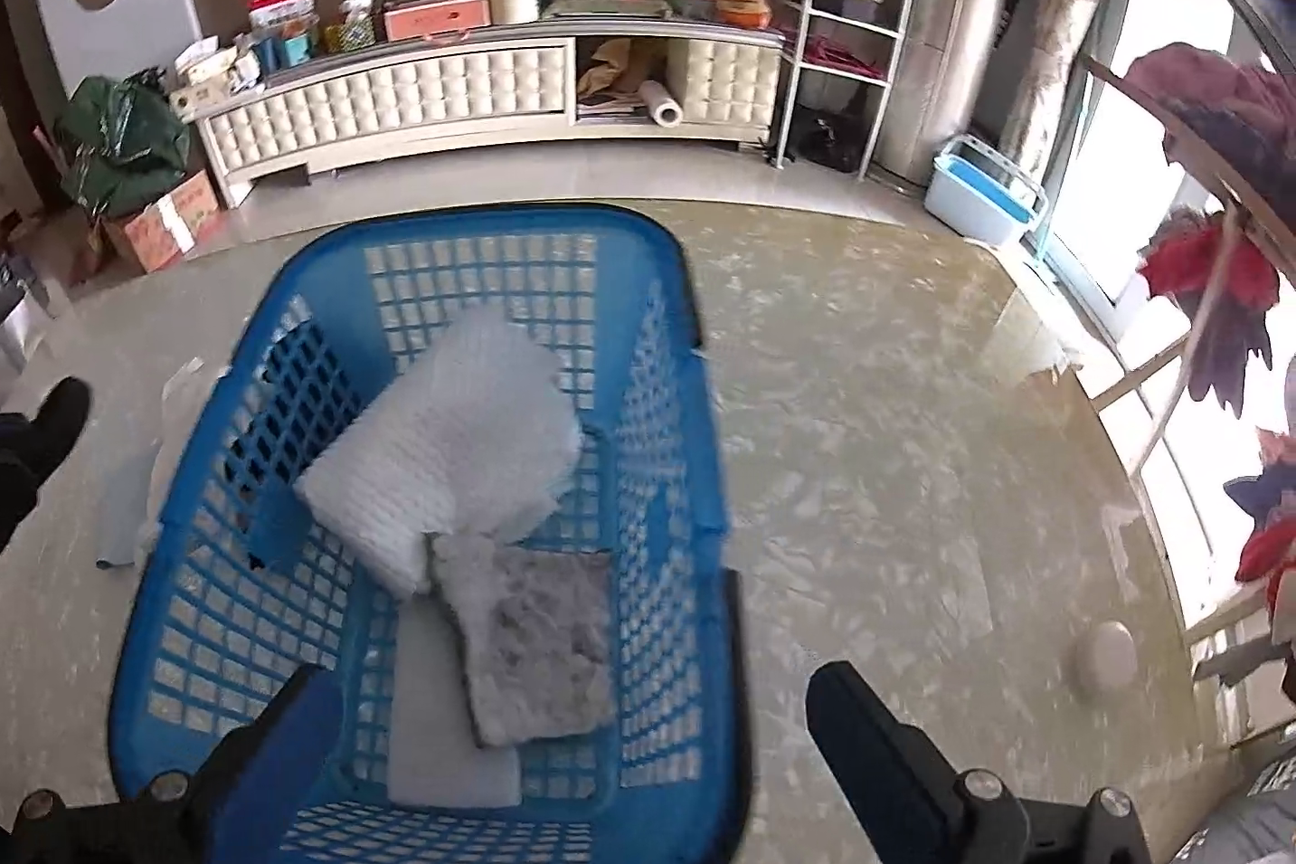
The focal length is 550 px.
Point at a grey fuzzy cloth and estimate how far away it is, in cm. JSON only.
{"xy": [533, 641], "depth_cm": 24.7}
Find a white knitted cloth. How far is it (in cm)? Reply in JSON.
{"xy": [445, 452], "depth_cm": 25.0}
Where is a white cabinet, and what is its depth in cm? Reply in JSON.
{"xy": [481, 99], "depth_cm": 124.4}
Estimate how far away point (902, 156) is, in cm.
129.8
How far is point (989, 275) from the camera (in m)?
0.45
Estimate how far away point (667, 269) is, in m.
0.21
